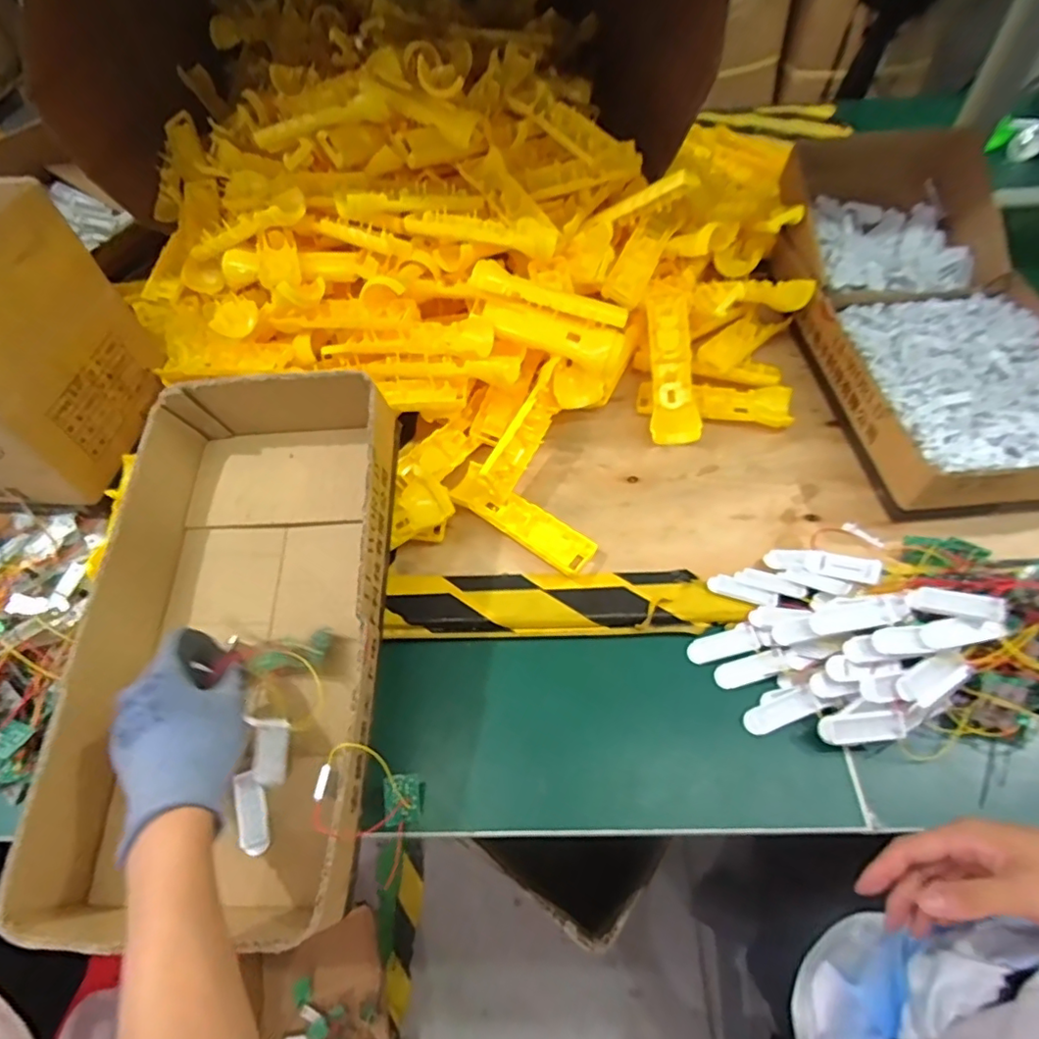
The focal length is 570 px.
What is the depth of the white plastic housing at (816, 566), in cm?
51.2
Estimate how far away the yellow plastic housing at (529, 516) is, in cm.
56.8
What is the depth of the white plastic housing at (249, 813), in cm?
43.0
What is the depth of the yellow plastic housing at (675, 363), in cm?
62.8
